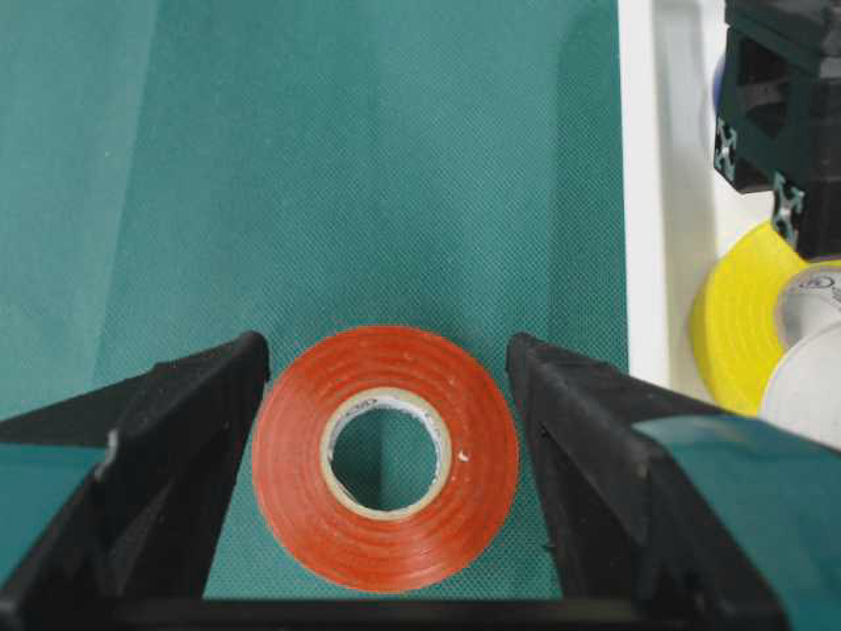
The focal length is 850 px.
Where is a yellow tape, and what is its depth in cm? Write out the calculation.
Location: (737, 347)
Edge pixels: (699, 294), (775, 328)
Span in pixels = √((775 - 699)² + (328 - 294)²) = 83 px
True span ≈ 2.4 cm
Depth = focal length × true span / span in pixels = 850 × 2.4 / 83 = 24.6 cm
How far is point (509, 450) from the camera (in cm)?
23.8
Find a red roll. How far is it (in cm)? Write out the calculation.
Location: (408, 368)
Edge pixels: (385, 326), (385, 592)
Span in pixels = 592 - 326 = 266 px
True span ≈ 7.3 cm
Depth = focal length × true span / span in pixels = 850 × 7.3 / 266 = 23.3 cm
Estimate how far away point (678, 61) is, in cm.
29.7
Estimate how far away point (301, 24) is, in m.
0.30
